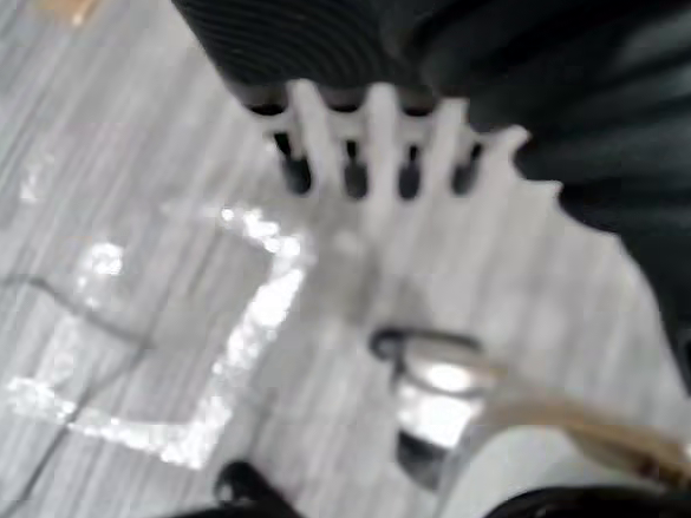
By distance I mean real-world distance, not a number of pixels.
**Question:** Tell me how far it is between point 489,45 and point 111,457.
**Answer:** Roughly 28.4 in.

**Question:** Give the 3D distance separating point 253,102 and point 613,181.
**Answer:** The distance is about 4.2 in.

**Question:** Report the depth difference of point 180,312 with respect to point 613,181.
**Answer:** Depth difference is 19.4 in.

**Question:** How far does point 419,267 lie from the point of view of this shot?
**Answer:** The depth is 23.3 in.

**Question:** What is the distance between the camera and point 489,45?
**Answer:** It's about 2.7 in away.

